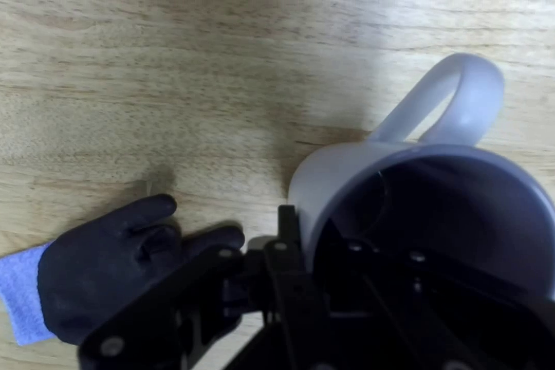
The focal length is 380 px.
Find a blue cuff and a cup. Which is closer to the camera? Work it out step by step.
Blue cuff: at (11, 271), depth ≈ 28.2 cm
Cup: at (427, 194), depth ≈ 22.3 cm
Depths: 22.3 < 28.2
Closer: cup
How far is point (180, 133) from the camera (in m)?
0.257
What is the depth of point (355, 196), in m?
0.252
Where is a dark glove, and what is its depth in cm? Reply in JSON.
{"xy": [111, 257], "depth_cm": 26.0}
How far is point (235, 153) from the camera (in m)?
0.257
